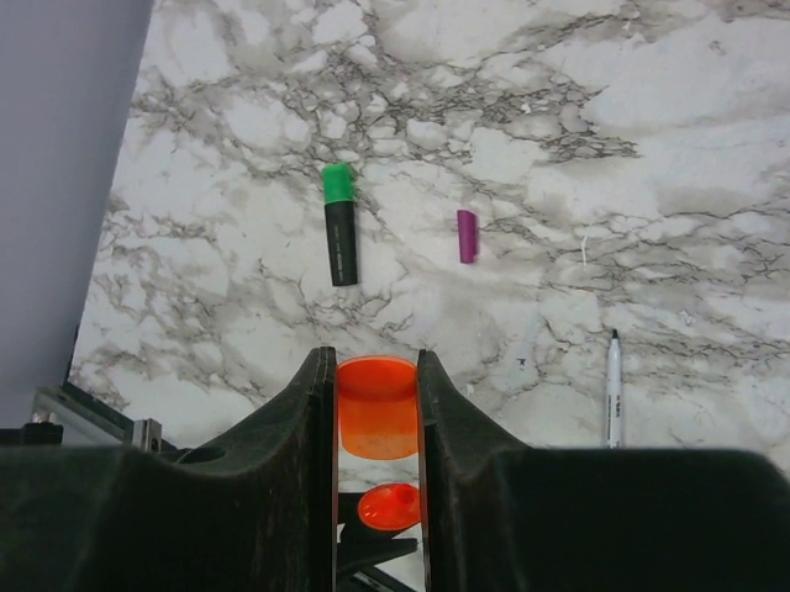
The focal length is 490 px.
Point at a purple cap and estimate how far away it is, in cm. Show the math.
Location: (467, 221)
Edges: (467, 210), (470, 262)
Span in the image = √((470 − 467)² + (262 − 210)²) = 52 px
Physical span ≈ 4.1 cm
Distance = focal length × physical span / span in the image = 490 × 4.1 / 52 = 38.6 cm
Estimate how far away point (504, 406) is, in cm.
37.2
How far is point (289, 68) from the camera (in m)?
0.470
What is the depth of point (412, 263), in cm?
40.8
